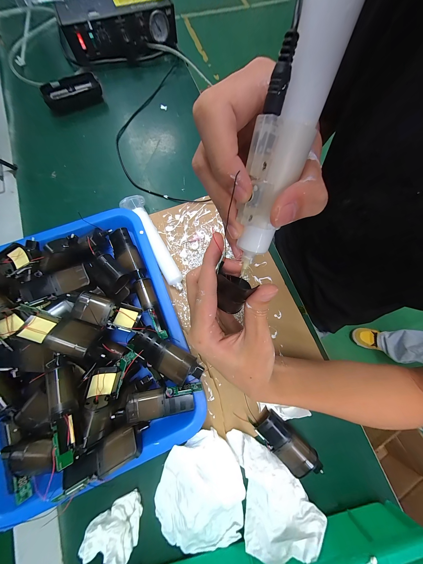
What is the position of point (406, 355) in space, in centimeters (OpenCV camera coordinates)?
(86.1, 32.4, 80.8)

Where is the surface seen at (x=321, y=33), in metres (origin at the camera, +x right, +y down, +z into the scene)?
(0.046, -0.105, 0.077)

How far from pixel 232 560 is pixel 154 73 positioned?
824mm

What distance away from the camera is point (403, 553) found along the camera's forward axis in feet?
0.56

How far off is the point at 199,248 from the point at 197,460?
28.0 centimetres

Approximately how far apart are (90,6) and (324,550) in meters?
0.93

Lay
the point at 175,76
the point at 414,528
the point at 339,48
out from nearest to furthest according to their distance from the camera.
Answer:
the point at 339,48, the point at 414,528, the point at 175,76

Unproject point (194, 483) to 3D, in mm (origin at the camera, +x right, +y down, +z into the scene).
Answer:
(-19, 223, 203)

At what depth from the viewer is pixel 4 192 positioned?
1.091 ft

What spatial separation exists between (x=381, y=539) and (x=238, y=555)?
0.477 ft

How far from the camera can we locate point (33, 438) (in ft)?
0.67

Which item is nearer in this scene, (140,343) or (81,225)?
(140,343)

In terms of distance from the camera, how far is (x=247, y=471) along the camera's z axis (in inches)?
8.62

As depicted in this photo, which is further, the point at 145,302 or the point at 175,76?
the point at 175,76

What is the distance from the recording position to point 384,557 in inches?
6.76

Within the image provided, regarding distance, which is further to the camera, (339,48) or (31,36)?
(31,36)

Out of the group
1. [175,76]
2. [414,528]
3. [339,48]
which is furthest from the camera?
[175,76]

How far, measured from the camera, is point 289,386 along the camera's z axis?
0.19 m

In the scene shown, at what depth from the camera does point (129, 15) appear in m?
0.40

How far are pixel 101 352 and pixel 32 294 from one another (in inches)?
4.52

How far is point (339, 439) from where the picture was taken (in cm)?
26.0

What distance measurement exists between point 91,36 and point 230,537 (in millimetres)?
901

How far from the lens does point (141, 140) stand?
36.6cm
